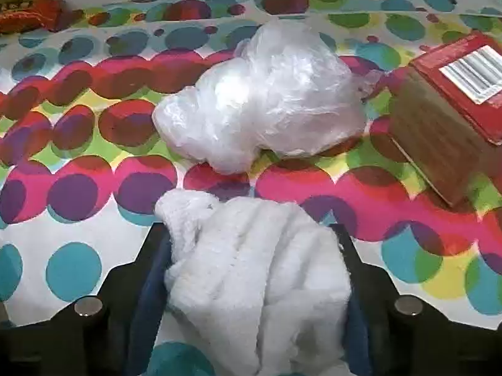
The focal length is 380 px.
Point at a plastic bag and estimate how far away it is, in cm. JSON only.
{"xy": [263, 105], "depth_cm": 12.9}
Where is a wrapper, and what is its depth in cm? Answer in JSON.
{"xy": [17, 10], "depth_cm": 22.4}
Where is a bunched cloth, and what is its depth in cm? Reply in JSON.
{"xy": [257, 290], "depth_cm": 8.8}
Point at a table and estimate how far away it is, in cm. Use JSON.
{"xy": [15, 273], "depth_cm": 12.5}
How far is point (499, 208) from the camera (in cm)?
13.0
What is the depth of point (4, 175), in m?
0.156
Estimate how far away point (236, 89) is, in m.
0.127
